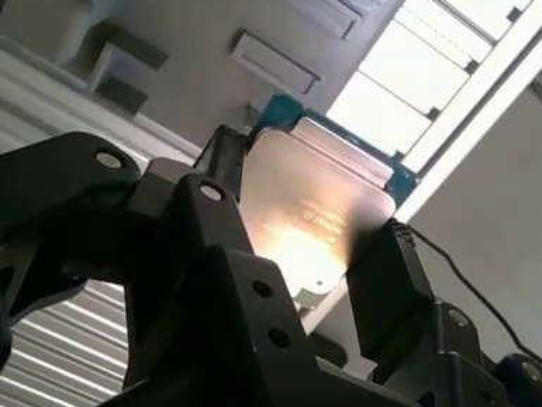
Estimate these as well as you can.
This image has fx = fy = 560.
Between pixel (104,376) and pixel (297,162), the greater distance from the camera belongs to pixel (104,376).
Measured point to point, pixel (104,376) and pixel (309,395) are 49.8 centimetres apart.
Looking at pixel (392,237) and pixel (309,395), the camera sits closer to pixel (309,395).
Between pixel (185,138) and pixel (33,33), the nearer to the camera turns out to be pixel (33,33).
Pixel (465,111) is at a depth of 38.6 centimetres.
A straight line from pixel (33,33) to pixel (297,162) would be 14.5 centimetres long.
